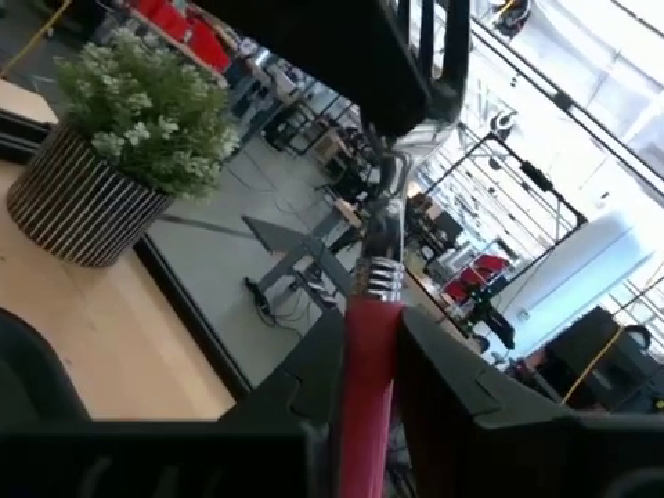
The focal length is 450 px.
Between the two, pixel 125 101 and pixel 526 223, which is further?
pixel 526 223

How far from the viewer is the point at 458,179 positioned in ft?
12.986

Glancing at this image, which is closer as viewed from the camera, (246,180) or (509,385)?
(509,385)

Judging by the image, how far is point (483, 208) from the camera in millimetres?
3873

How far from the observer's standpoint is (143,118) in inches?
14.77

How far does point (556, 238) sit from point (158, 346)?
3.716 metres

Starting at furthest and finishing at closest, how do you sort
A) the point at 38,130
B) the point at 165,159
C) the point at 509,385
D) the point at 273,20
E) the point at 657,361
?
1. the point at 657,361
2. the point at 38,130
3. the point at 165,159
4. the point at 273,20
5. the point at 509,385

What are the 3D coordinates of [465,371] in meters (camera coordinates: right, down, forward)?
(0.021, 0.020, 0.071)

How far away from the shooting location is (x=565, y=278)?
4.147m

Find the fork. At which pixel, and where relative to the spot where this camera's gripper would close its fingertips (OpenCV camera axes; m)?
(368, 332), offset (0.000, -0.002, -0.019)

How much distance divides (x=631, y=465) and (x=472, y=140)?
14.041 ft

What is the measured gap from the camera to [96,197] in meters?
0.399

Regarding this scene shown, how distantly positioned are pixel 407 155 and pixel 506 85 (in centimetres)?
449.0

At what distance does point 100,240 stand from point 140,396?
15.9cm

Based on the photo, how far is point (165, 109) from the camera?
15.23 inches

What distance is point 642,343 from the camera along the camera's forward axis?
2604mm

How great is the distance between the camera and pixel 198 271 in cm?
264.6

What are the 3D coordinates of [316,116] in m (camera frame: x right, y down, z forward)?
(-0.168, -1.374, 4.601)
